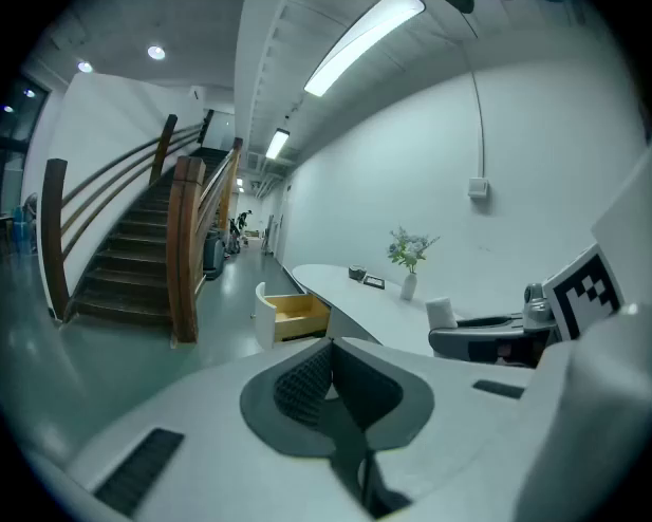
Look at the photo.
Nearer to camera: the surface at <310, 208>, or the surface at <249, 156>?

The surface at <310, 208>

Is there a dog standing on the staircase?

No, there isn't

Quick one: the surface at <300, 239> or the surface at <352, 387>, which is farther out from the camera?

The surface at <300, 239>

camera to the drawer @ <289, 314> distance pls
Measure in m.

0.8 m

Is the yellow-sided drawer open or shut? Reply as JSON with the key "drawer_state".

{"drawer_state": "open"}

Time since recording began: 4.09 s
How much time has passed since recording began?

4.09 s

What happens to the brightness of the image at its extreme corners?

It fades to black

